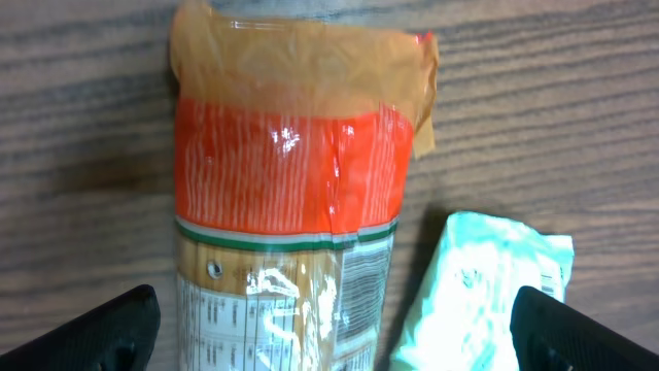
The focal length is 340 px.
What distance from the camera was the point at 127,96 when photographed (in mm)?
115

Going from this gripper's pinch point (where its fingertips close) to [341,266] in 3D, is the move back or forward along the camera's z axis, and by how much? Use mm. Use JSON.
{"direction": "forward", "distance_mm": 21}

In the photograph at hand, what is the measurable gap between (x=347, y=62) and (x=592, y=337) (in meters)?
0.096

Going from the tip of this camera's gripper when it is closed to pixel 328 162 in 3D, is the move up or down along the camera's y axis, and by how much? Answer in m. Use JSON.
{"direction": "up", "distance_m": 0.041}

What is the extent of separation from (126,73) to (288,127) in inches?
2.49

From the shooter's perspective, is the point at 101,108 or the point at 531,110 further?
the point at 531,110

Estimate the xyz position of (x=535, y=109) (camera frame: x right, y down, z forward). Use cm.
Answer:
(9.8, -3.7, 15.9)

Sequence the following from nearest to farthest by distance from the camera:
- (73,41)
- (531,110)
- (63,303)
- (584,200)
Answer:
(73,41) < (63,303) < (531,110) < (584,200)

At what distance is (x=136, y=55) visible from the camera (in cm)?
11.3

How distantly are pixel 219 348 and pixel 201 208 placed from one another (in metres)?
0.050

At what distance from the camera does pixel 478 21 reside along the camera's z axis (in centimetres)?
14.1

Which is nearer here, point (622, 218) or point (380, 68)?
point (380, 68)

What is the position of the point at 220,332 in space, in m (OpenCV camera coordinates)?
(-0.037, 0.049, 0.112)

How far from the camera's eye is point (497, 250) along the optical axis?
148 mm

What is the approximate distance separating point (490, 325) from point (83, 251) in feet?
0.561

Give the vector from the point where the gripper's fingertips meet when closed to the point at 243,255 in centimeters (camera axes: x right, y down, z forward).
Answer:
(-2.6, -1.2, 0.8)

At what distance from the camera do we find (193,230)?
10.3cm

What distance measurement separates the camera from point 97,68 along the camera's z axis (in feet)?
0.365

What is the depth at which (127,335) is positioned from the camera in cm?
8.1

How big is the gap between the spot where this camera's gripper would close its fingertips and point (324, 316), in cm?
2.7

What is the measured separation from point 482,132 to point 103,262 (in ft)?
0.556

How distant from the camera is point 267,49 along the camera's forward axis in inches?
4.05

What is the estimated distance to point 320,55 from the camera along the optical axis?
0.108m

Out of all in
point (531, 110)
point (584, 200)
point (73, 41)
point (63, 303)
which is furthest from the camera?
point (584, 200)

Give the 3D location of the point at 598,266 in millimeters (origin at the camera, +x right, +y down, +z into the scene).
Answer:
(161, 48, 200)

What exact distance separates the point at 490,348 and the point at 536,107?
0.379ft

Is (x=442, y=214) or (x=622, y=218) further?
(x=622, y=218)
